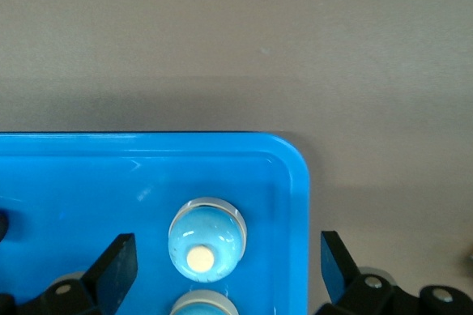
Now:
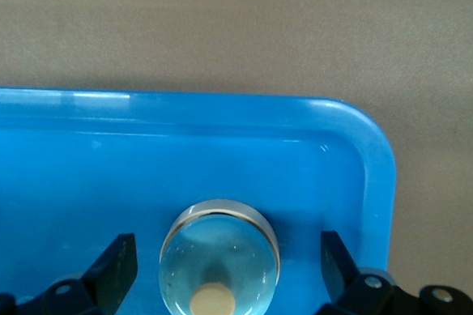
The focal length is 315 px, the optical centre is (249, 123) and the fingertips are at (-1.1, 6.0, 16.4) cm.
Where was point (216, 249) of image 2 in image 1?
[202, 228]
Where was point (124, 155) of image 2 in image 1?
[140, 170]
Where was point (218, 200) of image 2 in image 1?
[204, 197]
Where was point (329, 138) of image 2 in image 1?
[268, 156]
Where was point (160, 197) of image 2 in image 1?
[168, 196]
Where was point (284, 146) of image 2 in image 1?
[243, 161]
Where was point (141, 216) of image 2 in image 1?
[155, 209]
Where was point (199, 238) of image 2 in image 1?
[192, 222]
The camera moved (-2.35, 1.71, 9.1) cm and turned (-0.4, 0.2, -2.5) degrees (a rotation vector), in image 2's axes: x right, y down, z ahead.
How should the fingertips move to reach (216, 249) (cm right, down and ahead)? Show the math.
In image 1: (202, 228)
Lens distortion: small
With the camera's turn undone = (202, 228) rotated by (0.4, -0.2, 2.5) degrees = (197, 223)
Shift in y = 223 - 249 = -26 px
Pixels from centre = 223 - 123 = 100 px
Depth = (focal length * move down - pixels from centre * move ahead) / shift = (315 * 1.71 - 100 * 9.1) / (-26) = (538.65 - 910) / (-26) = -371.35 / (-26) = 14.3 cm
Right of the camera = (x - centre x) * depth / focal length = (216 - 249) * 14.3 / 315 = -1.5 cm
Down from the camera = (y - centre y) * depth / focal length = (249 - 123) * 14.3 / 315 = 5.7 cm
Offset = (right, down, depth) - fingertips = (-1.5, 5.7, 14.3) - (-1.1, 6.0, 16.4) = (-0.4, -0.3, -2.1) cm
Is that point where the fingertips would close? yes
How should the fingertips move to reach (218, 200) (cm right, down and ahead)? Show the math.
In image 1: (204, 197)
Lens distortion: small
With the camera's turn undone = (204, 197) rotated by (0.4, -0.2, 2.5) degrees = (200, 193)
Shift in x = 200 - 218 = -18 px
Pixels from centre = 200 - 249 = -49 px
Depth = (focal length * move right - pixels from centre * move ahead) / shift = (315 * (-2.35) - (-49) * 9.1) / (-18) = (-740.25 - (-445.9)) / (-18) = -294.35 / (-18) = 16.4 cm
Right of the camera = (x - centre x) * depth / focal length = (218 - 249) * 16.4 / 315 = -1.6 cm
Down from the camera = (y - centre y) * depth / focal length = (200 - 123) * 16.4 / 315 = 4.0 cm
Offset = (right, down, depth) - fingertips = (-1.6, 4.0, 16.4) - (-1.1, 6.0, 16.4) = (-0.5, -2.0, 0.0) cm
Is that point where the fingertips would close? no
